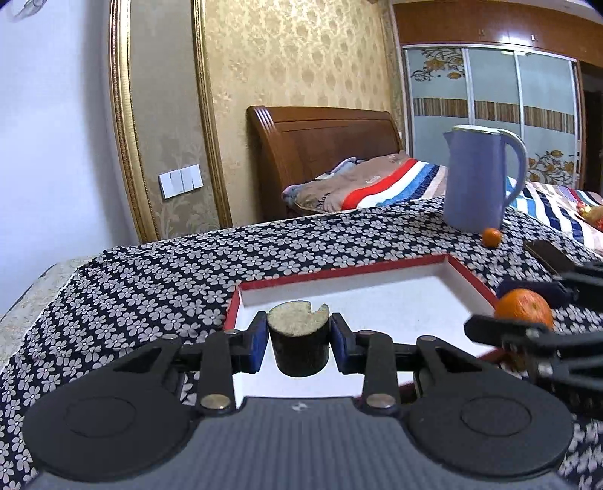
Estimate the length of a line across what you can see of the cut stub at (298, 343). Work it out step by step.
Actual size ≈ 4.2 cm
Edge pixels: (298, 300), (298, 377)
Apparent size = 377 - 300 = 77 px
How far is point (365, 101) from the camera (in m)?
2.097
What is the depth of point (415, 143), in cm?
325.6
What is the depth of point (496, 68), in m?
2.199
